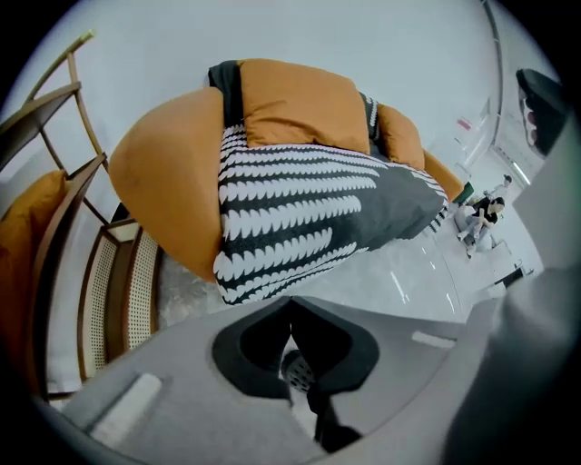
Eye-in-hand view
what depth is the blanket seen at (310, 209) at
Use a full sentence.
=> From the viewpoint of this photo, the blanket seen at (310, 209) is 26.8 cm away.
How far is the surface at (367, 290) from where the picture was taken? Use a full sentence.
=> The depth of the surface at (367, 290) is 59.4 cm.
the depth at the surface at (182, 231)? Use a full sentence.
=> The surface at (182, 231) is at a depth of 15.0 cm.
